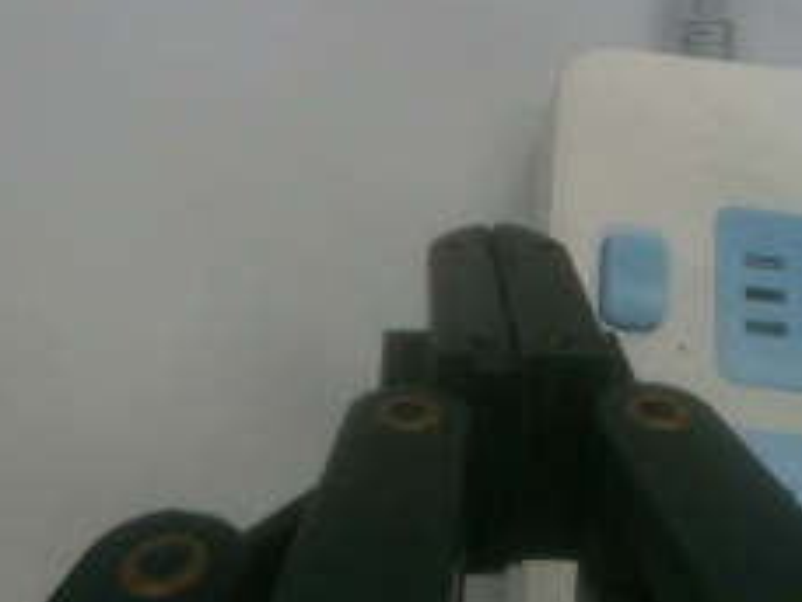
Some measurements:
> If you spun the picture half a turn, which of the small blue button seen at 635,278 or the strip would sit higher in the frame?
the small blue button
> If the wrist turned the camera away from the small blue button seen at 635,278, would it be turning right or left?
left
> If the robot collected items in top-down order as shown in the photo, which of the strip or the small blue button seen at 635,278 would be collected earlier?
the strip
> Of right or left, which half of the picture lacks the small blue button seen at 635,278?
left
> Would cropping away the left half of this picture keep the strip in view?
yes
